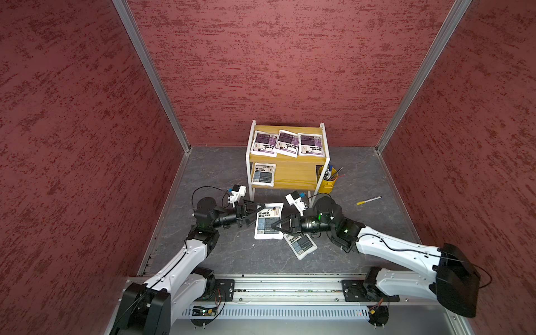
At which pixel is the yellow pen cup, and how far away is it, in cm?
(330, 174), 98.3 cm
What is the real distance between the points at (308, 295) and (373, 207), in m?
0.51
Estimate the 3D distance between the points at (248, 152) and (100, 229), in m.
0.54
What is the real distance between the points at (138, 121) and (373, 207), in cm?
112.6
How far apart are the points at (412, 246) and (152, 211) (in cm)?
101.0
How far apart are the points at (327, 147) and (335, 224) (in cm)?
28.6
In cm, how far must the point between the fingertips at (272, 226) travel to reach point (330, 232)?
19.4
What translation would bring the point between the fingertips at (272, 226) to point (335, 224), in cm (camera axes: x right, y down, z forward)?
18.3, -3.6, -10.1
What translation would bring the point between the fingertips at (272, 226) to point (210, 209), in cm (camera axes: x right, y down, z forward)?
-18.6, -7.5, -7.6
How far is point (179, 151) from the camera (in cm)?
120.9
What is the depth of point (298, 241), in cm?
86.4
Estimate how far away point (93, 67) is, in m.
0.62
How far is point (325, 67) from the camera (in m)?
0.89
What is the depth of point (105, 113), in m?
0.67
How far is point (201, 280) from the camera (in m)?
0.62
